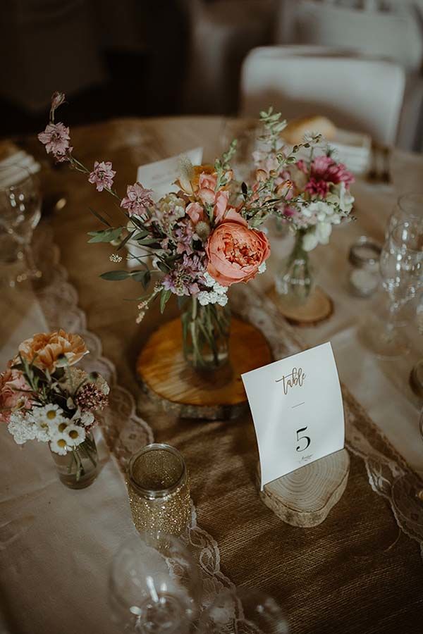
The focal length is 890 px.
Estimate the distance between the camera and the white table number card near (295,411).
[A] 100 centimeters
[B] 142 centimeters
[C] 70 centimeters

[A] 100 centimeters

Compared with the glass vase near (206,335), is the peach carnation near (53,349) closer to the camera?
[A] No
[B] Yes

[B] Yes

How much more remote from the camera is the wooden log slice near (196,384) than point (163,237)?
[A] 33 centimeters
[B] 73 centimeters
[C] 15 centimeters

[C] 15 centimeters

